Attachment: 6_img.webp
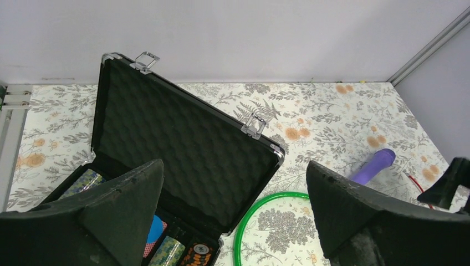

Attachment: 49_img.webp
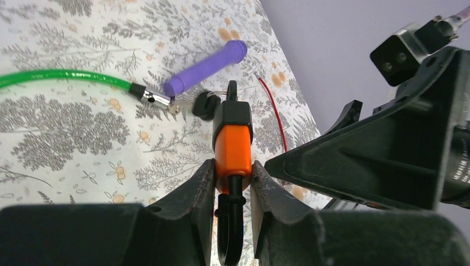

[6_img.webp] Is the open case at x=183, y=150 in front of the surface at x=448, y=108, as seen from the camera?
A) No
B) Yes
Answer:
B
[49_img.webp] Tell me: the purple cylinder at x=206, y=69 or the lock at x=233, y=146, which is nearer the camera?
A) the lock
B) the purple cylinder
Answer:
A
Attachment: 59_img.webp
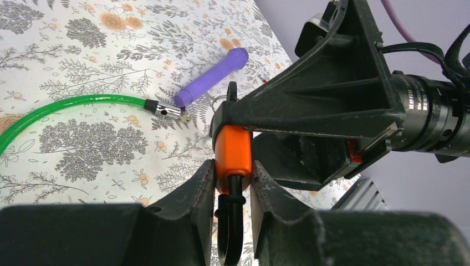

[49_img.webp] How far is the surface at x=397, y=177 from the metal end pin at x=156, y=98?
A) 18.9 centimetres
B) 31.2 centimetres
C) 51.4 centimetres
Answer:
B
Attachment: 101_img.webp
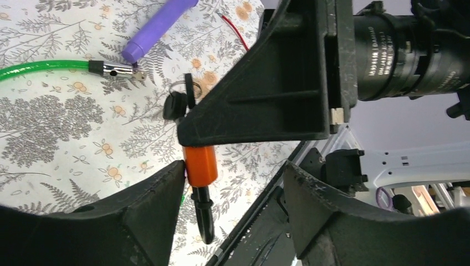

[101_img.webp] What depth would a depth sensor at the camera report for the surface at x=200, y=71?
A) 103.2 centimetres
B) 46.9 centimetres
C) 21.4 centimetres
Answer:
B
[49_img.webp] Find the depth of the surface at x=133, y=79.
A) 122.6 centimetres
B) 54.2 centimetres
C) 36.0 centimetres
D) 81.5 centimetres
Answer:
C
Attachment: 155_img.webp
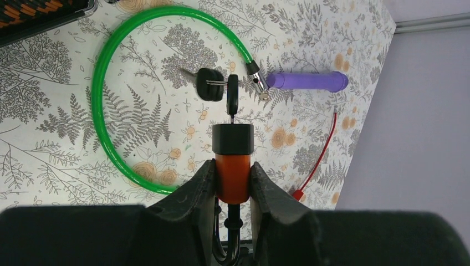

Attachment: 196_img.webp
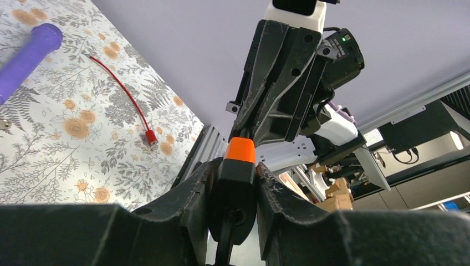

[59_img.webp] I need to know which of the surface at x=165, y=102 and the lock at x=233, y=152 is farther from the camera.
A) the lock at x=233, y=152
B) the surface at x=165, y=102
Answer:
B
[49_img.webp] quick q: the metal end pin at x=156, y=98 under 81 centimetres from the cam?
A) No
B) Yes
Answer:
B
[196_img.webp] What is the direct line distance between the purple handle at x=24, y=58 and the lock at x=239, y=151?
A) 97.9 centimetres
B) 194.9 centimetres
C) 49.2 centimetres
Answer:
C
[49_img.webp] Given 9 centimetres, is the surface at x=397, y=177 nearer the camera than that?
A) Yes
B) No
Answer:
B
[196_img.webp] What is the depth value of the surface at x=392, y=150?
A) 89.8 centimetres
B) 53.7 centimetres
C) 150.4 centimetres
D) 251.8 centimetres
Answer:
A
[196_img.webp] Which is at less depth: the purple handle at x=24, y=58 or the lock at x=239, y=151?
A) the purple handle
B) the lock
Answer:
B
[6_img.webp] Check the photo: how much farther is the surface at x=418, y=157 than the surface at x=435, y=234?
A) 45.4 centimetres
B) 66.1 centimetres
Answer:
B
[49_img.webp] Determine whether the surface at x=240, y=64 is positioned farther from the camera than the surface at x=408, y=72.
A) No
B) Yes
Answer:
B
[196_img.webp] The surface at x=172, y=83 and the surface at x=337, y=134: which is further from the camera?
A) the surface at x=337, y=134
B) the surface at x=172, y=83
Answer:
B
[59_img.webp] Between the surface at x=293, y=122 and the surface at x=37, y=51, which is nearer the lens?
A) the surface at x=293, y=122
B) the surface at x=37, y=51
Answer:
A
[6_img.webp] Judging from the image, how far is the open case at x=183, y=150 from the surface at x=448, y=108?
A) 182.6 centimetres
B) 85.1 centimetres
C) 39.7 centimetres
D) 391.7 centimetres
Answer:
B
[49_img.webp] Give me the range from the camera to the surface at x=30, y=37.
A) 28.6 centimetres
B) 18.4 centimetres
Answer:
A
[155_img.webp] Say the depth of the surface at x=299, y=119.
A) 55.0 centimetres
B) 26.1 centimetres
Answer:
A
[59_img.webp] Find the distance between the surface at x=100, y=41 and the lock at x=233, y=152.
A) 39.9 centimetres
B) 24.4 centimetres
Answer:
A
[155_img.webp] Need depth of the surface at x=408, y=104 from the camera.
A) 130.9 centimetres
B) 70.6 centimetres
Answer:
B
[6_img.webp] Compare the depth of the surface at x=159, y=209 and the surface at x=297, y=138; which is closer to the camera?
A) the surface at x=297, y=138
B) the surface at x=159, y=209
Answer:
B
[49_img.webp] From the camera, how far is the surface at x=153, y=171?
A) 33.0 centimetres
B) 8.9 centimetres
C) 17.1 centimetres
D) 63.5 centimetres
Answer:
A
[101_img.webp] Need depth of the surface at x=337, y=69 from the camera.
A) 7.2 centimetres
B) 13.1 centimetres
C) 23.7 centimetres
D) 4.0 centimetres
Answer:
B
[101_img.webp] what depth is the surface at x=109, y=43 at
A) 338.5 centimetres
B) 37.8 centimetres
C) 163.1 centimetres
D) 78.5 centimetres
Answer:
B
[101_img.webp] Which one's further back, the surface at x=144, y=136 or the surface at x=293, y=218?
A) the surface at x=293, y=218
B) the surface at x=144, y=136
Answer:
B
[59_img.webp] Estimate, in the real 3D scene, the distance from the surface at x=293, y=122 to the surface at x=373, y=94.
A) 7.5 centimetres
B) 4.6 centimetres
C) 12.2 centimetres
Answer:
B
